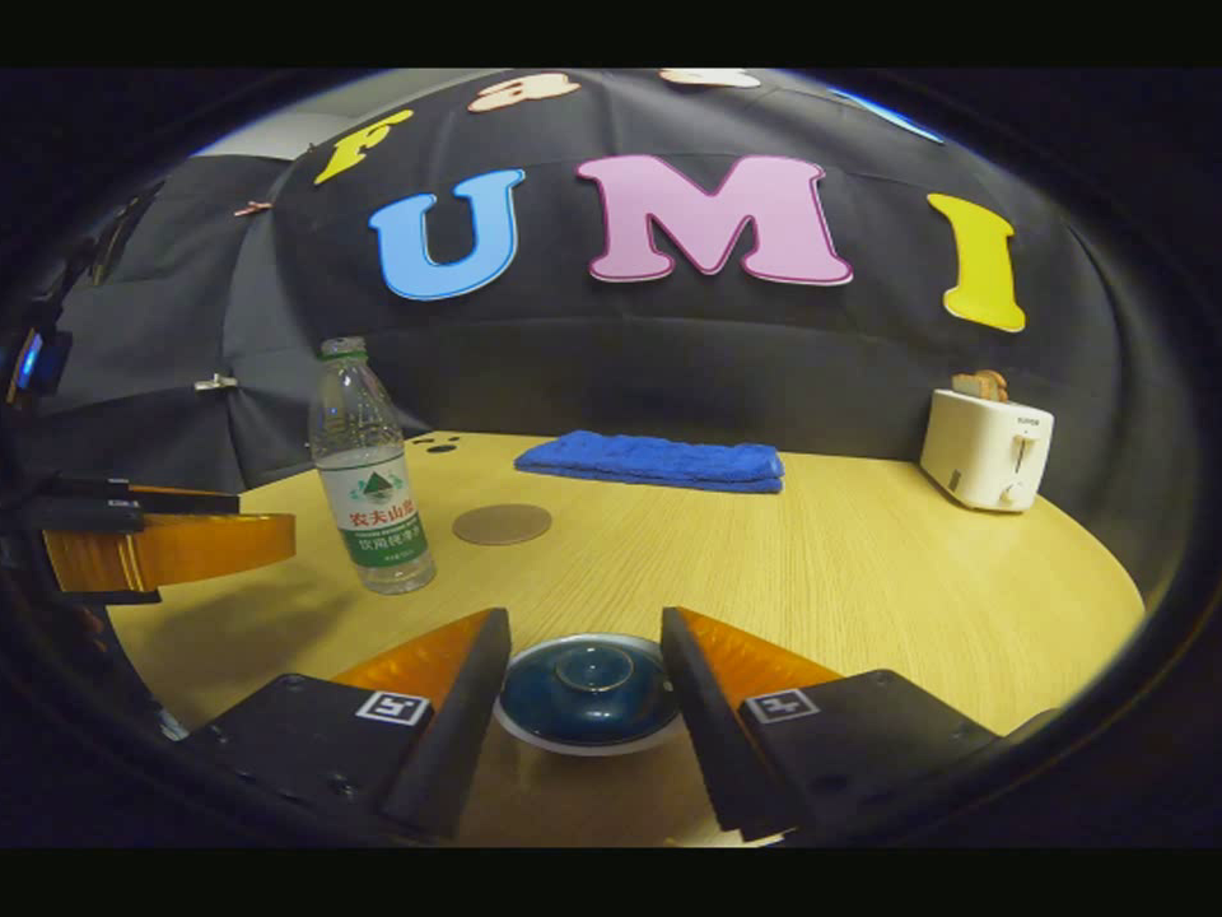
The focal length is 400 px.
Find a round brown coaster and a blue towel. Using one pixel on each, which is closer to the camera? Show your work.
Round brown coaster: pixel (505, 524), depth ≈ 42.5 cm
Blue towel: pixel (635, 460), depth ≈ 55.7 cm
Compare the depths: 42.5 < 55.7
Answer: round brown coaster
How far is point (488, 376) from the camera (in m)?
0.71
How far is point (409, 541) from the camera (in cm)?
28.7
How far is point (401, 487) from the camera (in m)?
0.27
